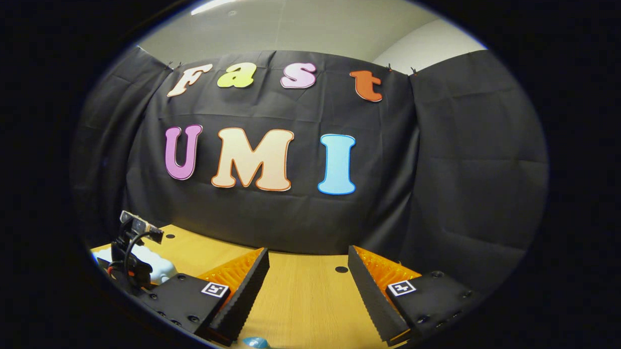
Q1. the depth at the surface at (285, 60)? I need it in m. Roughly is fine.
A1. 0.76 m

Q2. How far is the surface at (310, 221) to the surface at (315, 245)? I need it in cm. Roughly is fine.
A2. 15 cm

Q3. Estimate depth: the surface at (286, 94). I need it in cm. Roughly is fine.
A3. 75 cm

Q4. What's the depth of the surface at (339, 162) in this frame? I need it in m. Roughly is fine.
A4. 0.73 m

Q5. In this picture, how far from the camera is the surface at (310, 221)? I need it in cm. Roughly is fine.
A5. 70 cm

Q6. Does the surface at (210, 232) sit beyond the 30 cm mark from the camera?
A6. Yes

